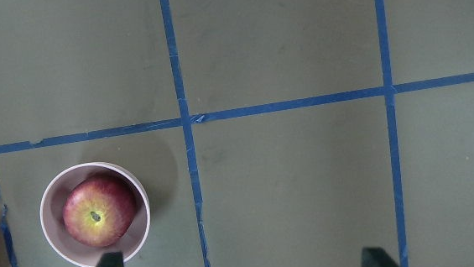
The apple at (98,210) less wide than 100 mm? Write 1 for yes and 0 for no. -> 1
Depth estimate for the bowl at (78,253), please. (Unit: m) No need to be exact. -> Maybe 0.43 m.
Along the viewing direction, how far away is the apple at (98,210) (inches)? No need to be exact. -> The depth is 16 in.
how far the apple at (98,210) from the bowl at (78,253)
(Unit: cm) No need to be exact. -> Approximately 7 cm.
